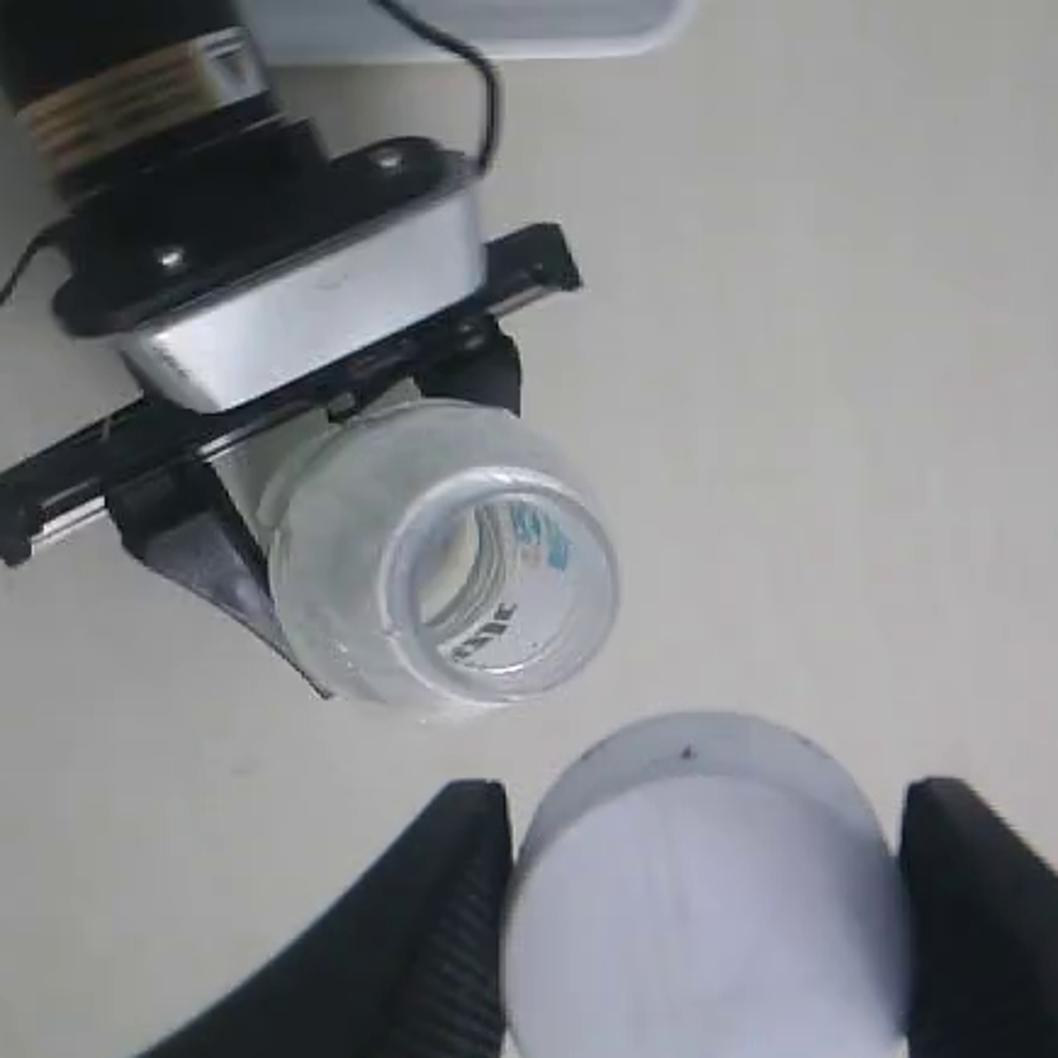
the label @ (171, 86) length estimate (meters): 0.05
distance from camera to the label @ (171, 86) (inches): 11
